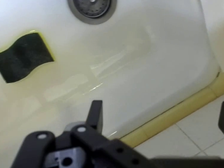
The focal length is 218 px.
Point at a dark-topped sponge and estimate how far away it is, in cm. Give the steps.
Pixel: (22, 57)
Opposite edges: (13, 43), (30, 72)
Size in the image = √((30 − 13)² + (72 − 43)²) = 34 px
Real size ≈ 7.0 cm
Depth = focal length × real size / size in the image = 218 × 7.0 / 34 = 44.9 cm
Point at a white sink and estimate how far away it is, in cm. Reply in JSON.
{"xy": [180, 38], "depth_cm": 46.0}
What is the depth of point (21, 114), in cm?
52.3
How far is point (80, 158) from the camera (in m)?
0.12
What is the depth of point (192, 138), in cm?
35.4
